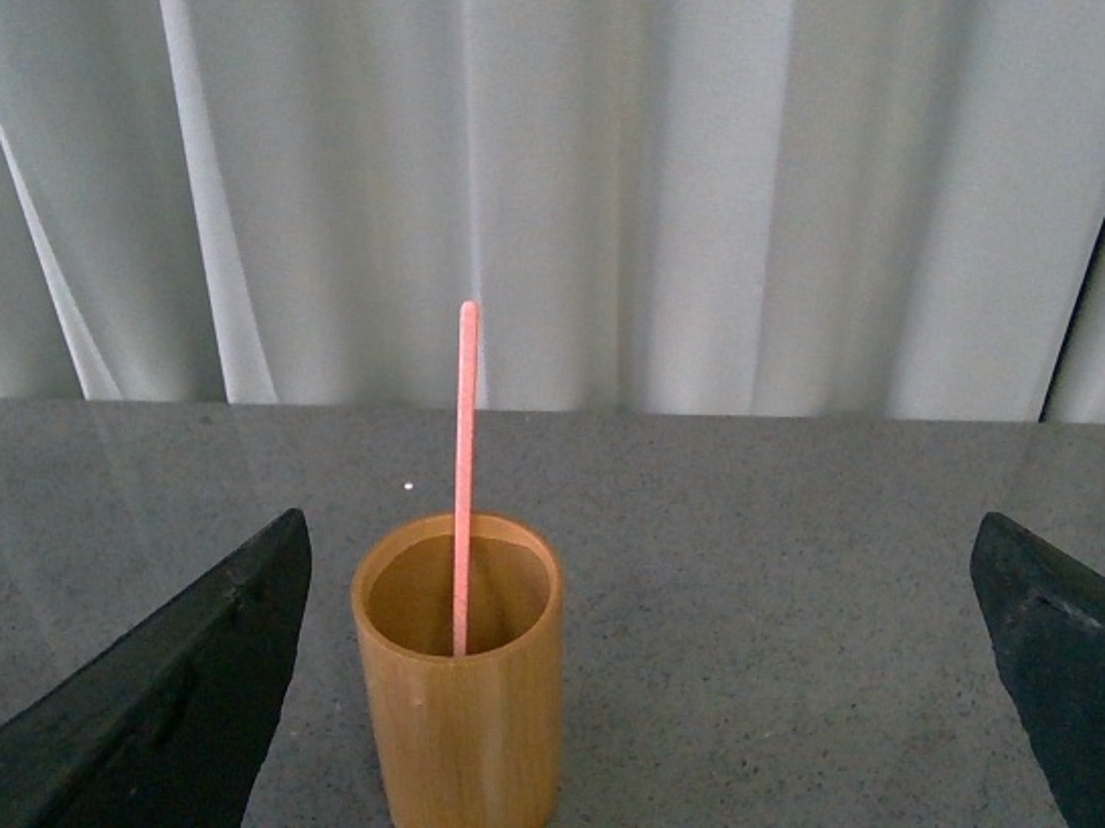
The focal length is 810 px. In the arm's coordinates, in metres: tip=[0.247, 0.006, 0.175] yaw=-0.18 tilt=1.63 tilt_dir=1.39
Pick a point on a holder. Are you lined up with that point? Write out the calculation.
Holder: pixel (462, 709)
Spot straight below the gripper: below the image
Offset right in the image ≈ -0.047 m
Offset up in the image ≈ 0.122 m
Image right, in the arm's axes = (cos(yaw), sin(yaw)) = (cos(-0.18), sin(-0.18)) = (0.984, -0.179)
Image up, in the arm's axes = (-sin(yaw), cos(yaw)) = (0.179, 0.984)
Move = offset right × image right + offset up × image up = -0.047 × (0.984, -0.179) + 0.122 × (0.179, 0.984) = (-0.024, 0.128) m
New position = tip + move = (0.247, 0.006) + (-0.024, 0.128) = (0.223, 0.134) m
Length of the move = √((-0.024)² + 0.128²) = 0.130 m
Lined up (within 0.02 m)? 0.130 ≥ 0.02, so no
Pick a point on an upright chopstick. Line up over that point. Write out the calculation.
Upright chopstick: pixel (468, 444)
Spot straight below the gripper: below the image
Offset right in the image ≈ -0.048 m
Offset up in the image ≈ 0.204 m
Image right, in the arm's axes = (cos(yaw), sin(yaw)) = (cos(-0.18), sin(-0.18)) = (0.984, -0.179)
Image up, in the arm's axes = (-sin(yaw), cos(yaw)) = (0.179, 0.984)
Move = offset right × image right + offset up × image up = -0.048 × (0.984, -0.179) + 0.204 × (0.179, 0.984) = (-0.011, 0.209) m
New position = tip + move = (0.247, 0.006) + (-0.011, 0.209) = (0.236, 0.215) m
Length of the move = √((-0.011)² + 0.209²) = 0.209 m
Lined up to begin with (within 0.02 m)? 0.209 ≥ 0.02, so no
